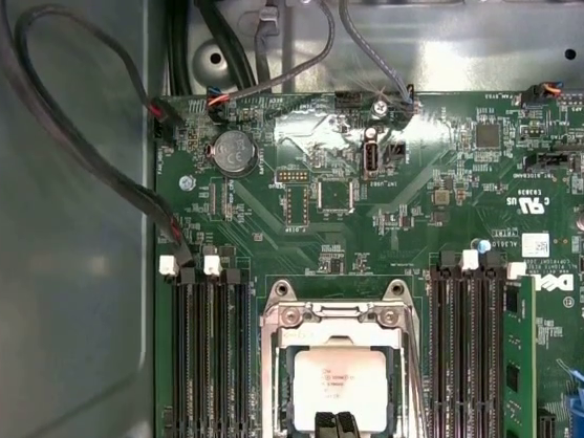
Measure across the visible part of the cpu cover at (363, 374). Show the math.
True span ≈ 7.5 cm
Endpoints: (261, 376), (419, 374)
Span in pixels = √((419 - 261)² + (376 - 374)²) = 158 px
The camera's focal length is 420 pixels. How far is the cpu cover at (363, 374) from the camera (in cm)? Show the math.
Depth = focal length · true span / span in pixels = 420 · 7.5 / 158 = 19.9 cm
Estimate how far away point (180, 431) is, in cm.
19.9
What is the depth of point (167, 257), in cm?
18.4
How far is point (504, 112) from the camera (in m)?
0.199
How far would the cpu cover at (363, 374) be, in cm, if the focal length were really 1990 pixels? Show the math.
Depth = focal length · true span / span in pixels = 1990 · 7.5 / 158 = 94.5 cm
